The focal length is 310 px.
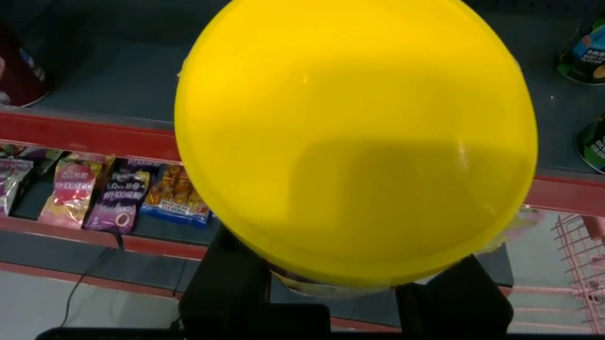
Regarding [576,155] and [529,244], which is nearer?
[576,155]

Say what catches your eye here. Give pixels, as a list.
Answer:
- yellow-lidded can [354,141]

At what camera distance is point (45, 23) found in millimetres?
468

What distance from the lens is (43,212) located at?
2.487 ft

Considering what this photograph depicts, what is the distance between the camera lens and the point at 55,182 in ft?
2.540

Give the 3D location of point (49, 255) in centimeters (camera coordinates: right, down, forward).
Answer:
(-86.4, 29.2, 109.2)

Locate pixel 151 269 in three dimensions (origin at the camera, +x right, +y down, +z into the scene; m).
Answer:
(-0.503, 0.335, 1.067)

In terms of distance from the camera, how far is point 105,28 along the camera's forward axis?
457mm

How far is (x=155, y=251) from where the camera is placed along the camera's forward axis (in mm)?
734

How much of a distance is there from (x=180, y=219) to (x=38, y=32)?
421mm

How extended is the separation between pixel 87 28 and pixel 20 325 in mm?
1130

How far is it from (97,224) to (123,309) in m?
0.513

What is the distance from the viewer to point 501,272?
0.680 m

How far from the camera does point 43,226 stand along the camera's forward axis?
2.503ft

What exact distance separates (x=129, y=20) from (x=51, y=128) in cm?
20.8

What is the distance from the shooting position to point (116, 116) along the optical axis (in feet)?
1.175

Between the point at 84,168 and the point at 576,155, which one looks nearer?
the point at 576,155

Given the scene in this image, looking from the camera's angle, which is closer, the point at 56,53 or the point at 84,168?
the point at 56,53
